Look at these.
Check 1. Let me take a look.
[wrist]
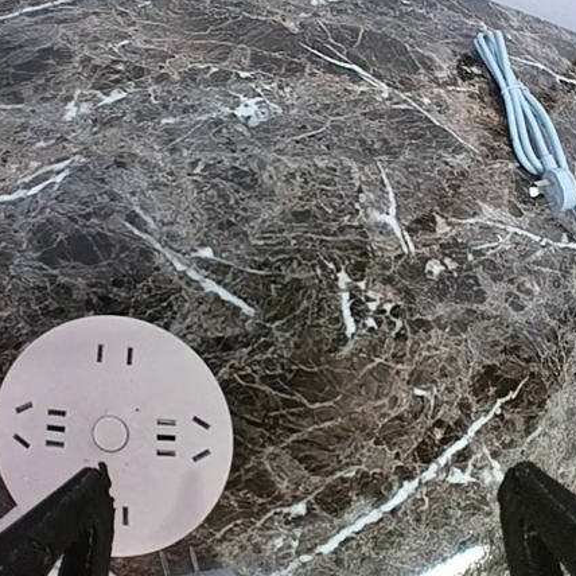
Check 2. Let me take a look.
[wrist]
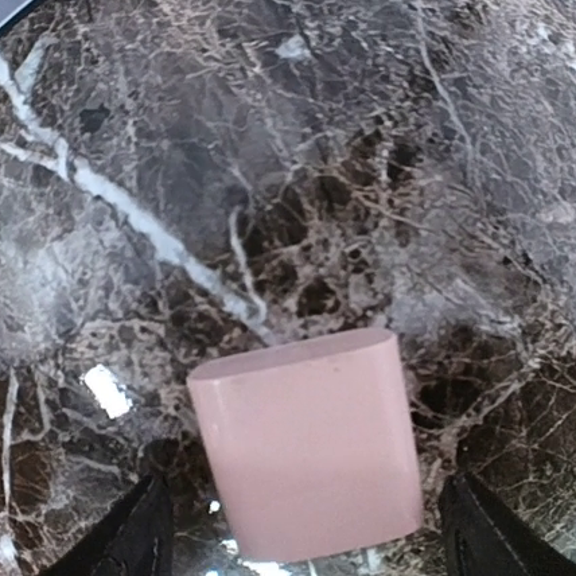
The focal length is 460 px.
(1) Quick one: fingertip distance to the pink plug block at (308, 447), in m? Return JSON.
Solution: {"result_m": 0.022}
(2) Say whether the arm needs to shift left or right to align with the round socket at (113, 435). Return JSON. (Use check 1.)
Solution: {"result": "left"}
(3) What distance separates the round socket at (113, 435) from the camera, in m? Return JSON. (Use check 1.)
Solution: {"result_m": 0.163}
